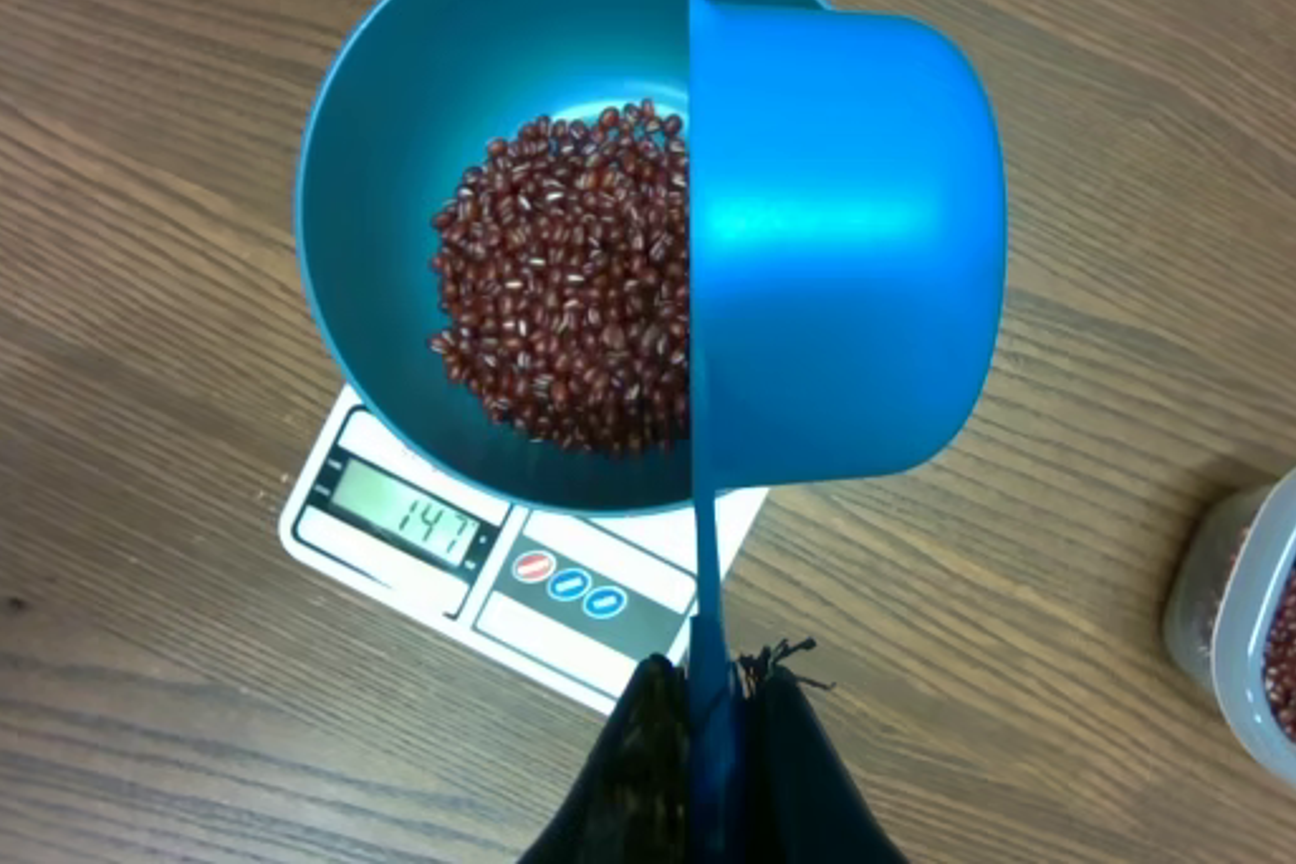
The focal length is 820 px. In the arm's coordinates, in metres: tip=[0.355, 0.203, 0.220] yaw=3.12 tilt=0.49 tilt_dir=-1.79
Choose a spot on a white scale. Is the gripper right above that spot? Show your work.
White scale: pixel (557, 589)
Going straight down, the gripper lands at: (682, 527)
Gap right in the picture ≈ -0.046 m
Gap up in the picture ≈ -0.023 m
Picture right, in the arm's axes = (cos(yaw), sin(yaw)) = (cos(3.12), sin(3.12)) = (-1.000, 0.022)
Picture up, in the arm's axes = (-sin(yaw), cos(yaw)) = (-0.022, -1.000)
Move = gap right × picture right + gap up × picture up = -0.046 × (-1.000, 0.022) + (-0.023) × (-0.022, -1.000) = (0.047, 0.022) m
Goal = tip + move = (0.355, 0.203) + (0.047, 0.022) = (0.402, 0.225) m
Distance to move = √(0.047² + 0.022²) = 0.052 m
Lined up (within 0.02 m)? 0.052 ≥ 0.02, so no
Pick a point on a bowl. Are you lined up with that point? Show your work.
Bowl: pixel (501, 41)
Going straight down, the gripper lands at: (682, 527)
Gap right in the picture ≈ -0.059 m
Gap up in the picture ≈ 0.156 m
Picture right, in the arm's axes = (cos(yaw), sin(yaw)) = (cos(3.12), sin(3.12)) = (-1.000, 0.022)
Picture up, in the arm's axes = (-sin(yaw), cos(yaw)) = (-0.022, -1.000)
Move = gap right × picture right + gap up × picture up = -0.059 × (-1.000, 0.022) + 0.156 × (-0.022, -1.000) = (0.056, -0.157) m
Goal = tip + move = (0.355, 0.203) + (0.056, -0.157) = (0.411, 0.046) m
Distance to move = √(0.056² + (-0.157)²) = 0.167 m
Lined up (within 0.02 m)? 0.167 ≥ 0.02, so no
